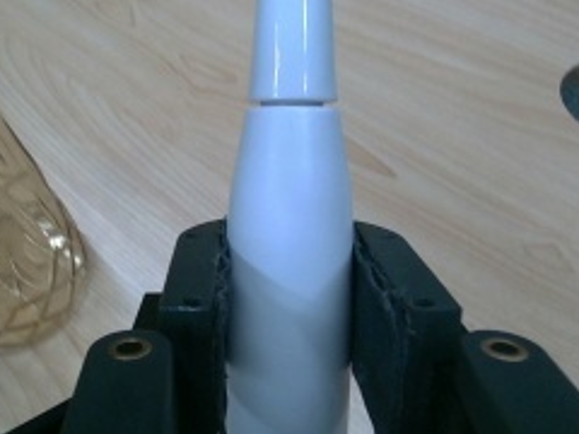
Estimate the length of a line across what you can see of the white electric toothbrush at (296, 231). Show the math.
Real size: about 2.1 cm
Edges: (227, 230), (350, 232)
Size in the image = sqrt((350 - 227)^2 + (232 - 230)^2) = 123 px
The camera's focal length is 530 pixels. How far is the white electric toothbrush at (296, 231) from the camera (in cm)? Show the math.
Depth = focal length * real size / size in the image = 530 * 2.1 / 123 = 9.0 cm
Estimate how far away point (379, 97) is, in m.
0.266
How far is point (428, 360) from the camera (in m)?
0.073
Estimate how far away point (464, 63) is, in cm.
27.3
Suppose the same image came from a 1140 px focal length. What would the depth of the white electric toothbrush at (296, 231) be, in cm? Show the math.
Depth = focal length * real size / size in the image = 1140 * 2.1 / 123 = 19.5 cm
